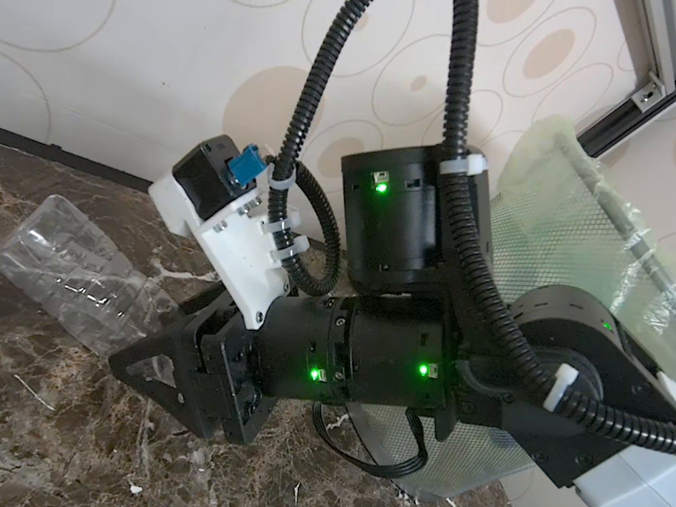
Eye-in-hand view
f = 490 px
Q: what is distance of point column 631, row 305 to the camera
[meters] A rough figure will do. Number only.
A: 0.34
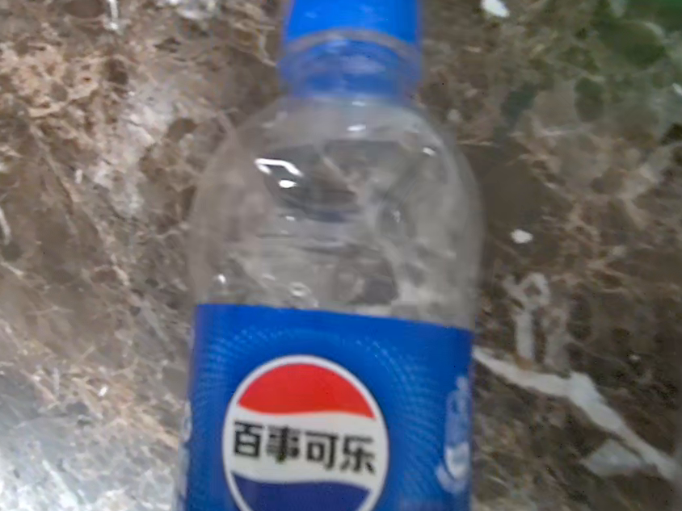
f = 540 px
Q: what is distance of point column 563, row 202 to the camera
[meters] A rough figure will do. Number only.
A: 0.15
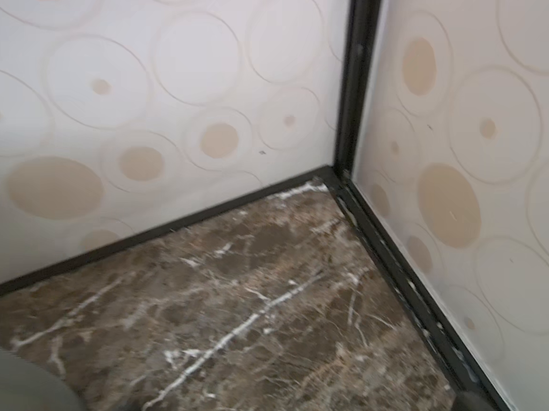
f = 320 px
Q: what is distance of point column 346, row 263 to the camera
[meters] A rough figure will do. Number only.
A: 0.45
